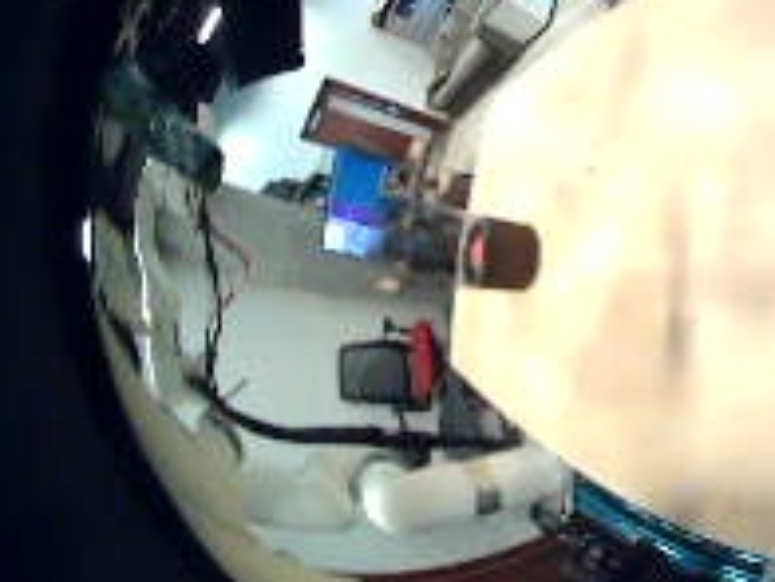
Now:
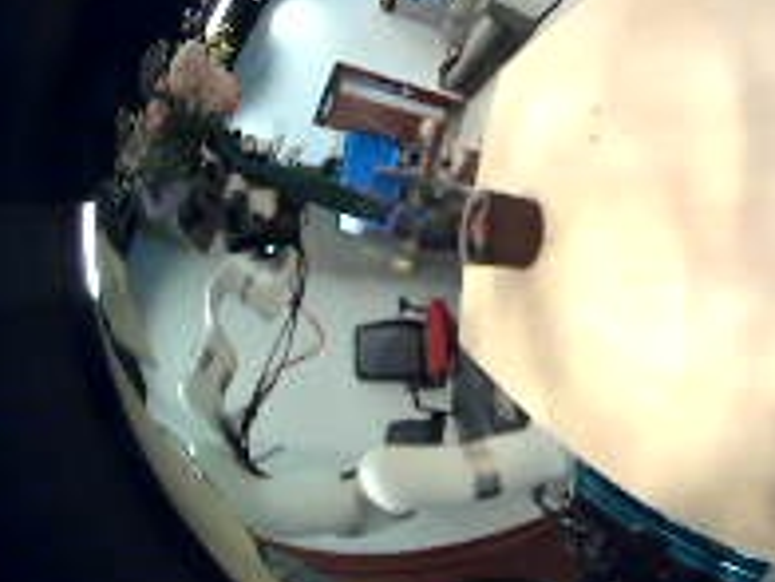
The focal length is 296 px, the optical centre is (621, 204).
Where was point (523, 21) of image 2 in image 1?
[511, 44]
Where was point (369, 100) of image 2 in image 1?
[357, 118]
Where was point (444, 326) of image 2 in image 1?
[430, 349]
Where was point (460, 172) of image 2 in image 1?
[446, 194]
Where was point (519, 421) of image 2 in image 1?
[511, 439]
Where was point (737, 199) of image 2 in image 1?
[723, 227]
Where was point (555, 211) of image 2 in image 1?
[551, 238]
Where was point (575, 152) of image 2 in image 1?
[570, 180]
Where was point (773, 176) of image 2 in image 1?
[755, 206]
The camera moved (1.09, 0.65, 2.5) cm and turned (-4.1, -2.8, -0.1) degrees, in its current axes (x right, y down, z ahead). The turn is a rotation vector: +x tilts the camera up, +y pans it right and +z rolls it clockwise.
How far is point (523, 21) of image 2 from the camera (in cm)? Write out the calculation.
Match in image 1: (511, 44)
Lens distortion: too large to triangulate
Depth ~ 247.2 cm
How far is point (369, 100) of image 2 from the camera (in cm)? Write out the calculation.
Match in image 1: (357, 118)
Lens distortion: too large to triangulate
Depth ~ 296.2 cm
